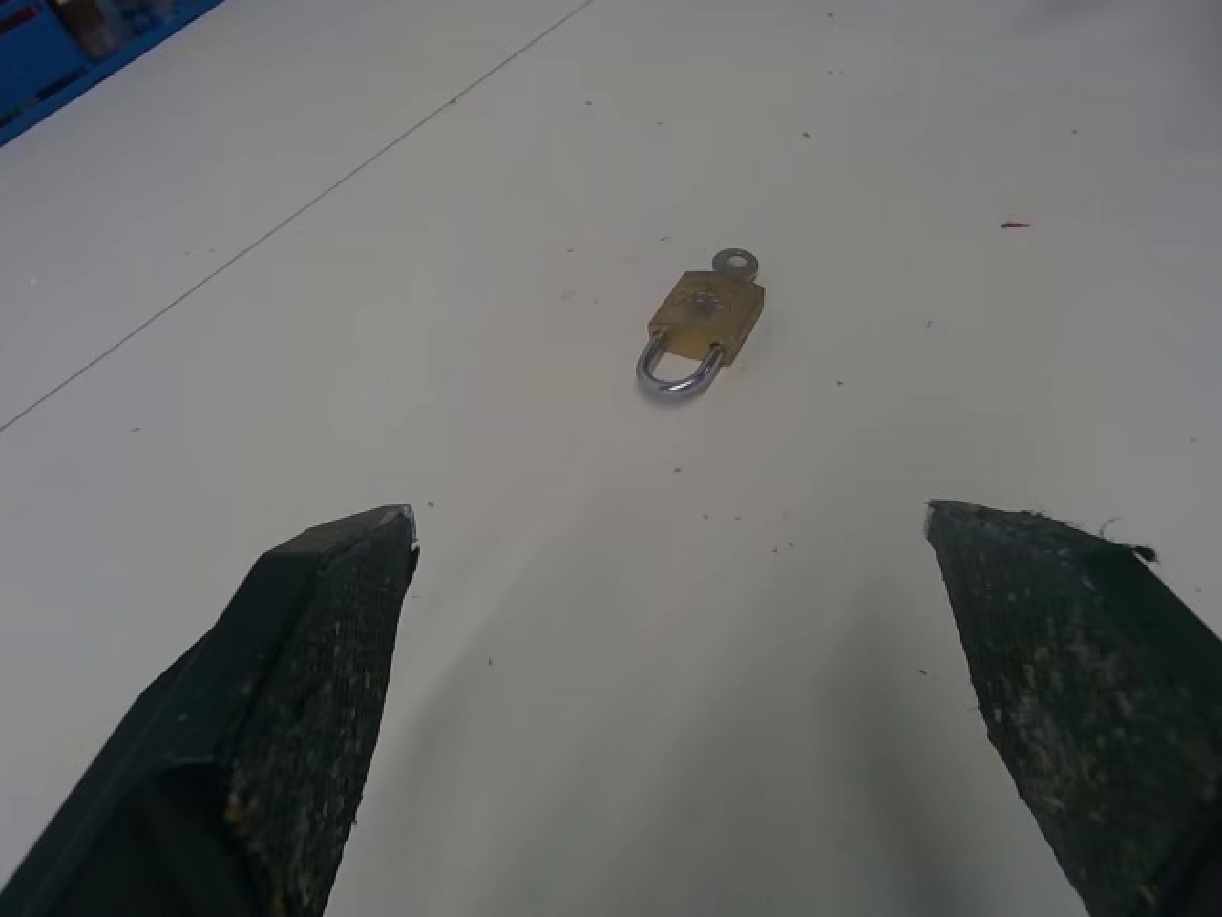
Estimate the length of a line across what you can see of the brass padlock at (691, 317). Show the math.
Actual span ≈ 2.3 cm
Edges: (665, 301), (740, 346)
Span in the image = √((740 - 665)² + (346 - 301)²) = 87 px
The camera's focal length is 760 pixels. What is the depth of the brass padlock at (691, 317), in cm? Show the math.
Depth = focal length · actual span / span in the image = 760 · 2.3 / 87 = 20.1 cm
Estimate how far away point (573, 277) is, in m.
0.218
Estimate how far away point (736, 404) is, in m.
0.179
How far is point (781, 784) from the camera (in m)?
0.122
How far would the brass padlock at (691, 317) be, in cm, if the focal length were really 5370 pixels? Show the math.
Depth = focal length · actual span / span in the image = 5370 · 2.3 / 87 = 142.0 cm
